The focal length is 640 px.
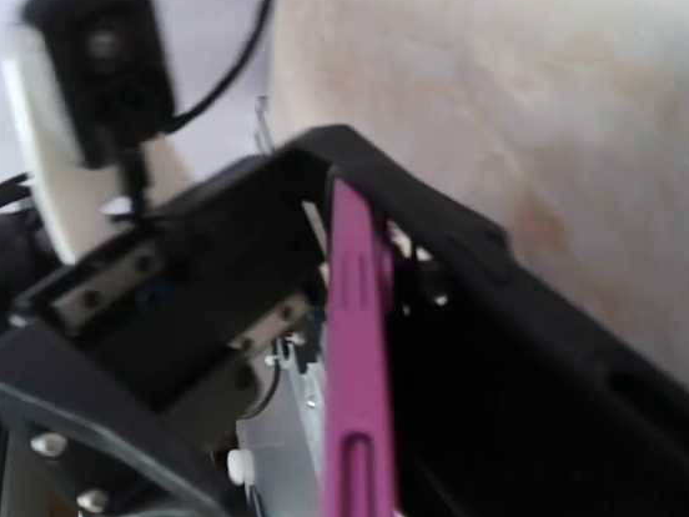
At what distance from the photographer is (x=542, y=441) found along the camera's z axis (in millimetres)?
80

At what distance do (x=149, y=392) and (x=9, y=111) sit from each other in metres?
0.51

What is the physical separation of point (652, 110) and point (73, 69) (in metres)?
0.14

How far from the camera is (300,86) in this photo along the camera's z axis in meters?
0.47

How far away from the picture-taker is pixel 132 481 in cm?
15.9

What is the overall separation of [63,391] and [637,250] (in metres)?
0.14

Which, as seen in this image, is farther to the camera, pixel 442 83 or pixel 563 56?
pixel 442 83

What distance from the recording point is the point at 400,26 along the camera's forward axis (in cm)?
27.7

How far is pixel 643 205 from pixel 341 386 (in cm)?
10.0

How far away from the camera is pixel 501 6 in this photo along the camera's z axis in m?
0.20

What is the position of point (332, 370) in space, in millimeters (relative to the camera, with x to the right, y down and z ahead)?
(-1, 14, 78)

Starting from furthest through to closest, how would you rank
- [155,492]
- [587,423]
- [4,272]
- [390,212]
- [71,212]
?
[4,272] > [71,212] > [155,492] > [390,212] > [587,423]

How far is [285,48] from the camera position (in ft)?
1.72

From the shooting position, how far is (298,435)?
20.36 inches

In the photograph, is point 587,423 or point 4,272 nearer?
point 587,423

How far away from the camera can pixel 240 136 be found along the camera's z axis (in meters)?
0.70

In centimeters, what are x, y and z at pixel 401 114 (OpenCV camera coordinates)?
(2.5, -6.5, 28.2)

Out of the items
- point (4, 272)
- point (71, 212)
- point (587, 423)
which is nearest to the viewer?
point (587, 423)

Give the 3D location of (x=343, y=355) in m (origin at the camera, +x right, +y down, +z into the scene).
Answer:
(0.000, 0.012, 0.080)

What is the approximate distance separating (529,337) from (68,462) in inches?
4.76

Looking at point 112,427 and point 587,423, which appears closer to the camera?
point 587,423

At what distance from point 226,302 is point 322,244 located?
1.69 inches

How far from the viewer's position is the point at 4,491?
434.7 centimetres
